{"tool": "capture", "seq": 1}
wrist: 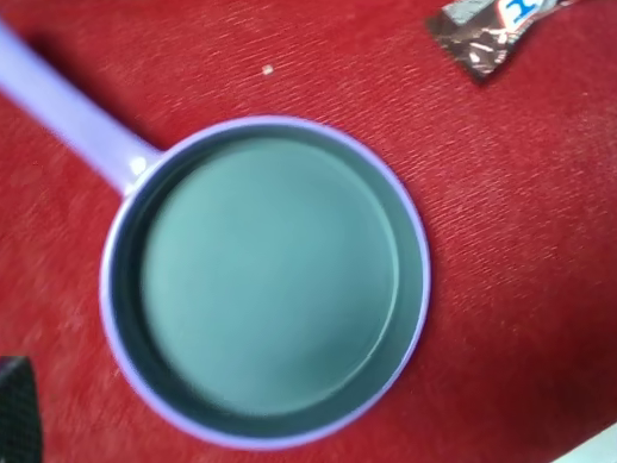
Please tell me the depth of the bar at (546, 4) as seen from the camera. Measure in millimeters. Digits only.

364

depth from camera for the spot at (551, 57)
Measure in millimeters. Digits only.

381

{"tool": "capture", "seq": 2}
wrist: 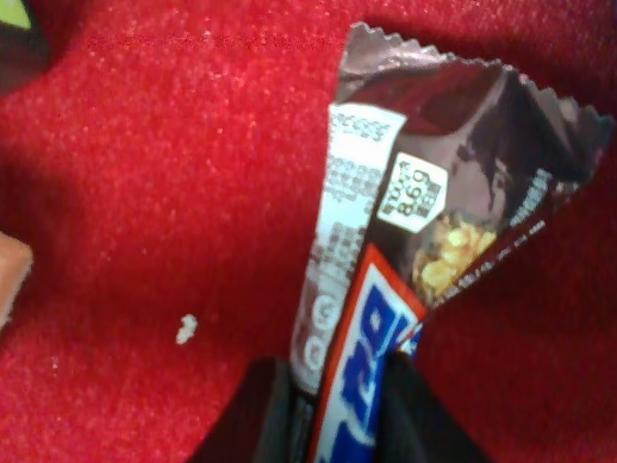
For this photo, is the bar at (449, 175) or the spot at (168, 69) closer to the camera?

bar at (449, 175)

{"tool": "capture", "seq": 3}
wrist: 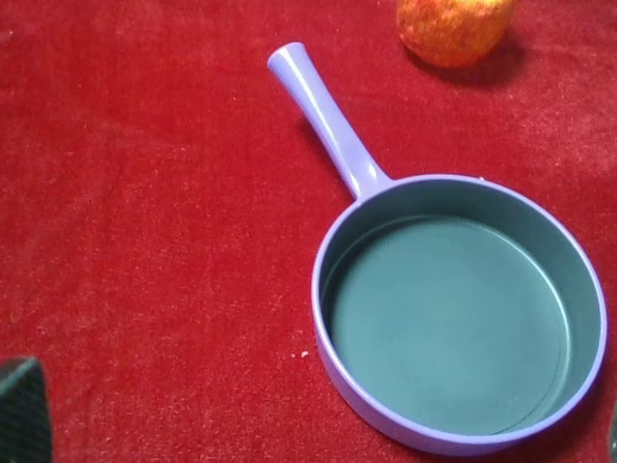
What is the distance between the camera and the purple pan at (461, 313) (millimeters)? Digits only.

394

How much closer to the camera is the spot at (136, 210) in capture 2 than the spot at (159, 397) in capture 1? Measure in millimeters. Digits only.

195

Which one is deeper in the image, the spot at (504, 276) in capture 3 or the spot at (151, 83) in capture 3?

spot at (151, 83) in capture 3

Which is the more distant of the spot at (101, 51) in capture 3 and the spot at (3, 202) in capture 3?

spot at (101, 51) in capture 3

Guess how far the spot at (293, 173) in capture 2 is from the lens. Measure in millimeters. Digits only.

124

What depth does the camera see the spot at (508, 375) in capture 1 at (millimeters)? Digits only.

380

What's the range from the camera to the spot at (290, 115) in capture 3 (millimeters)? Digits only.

461

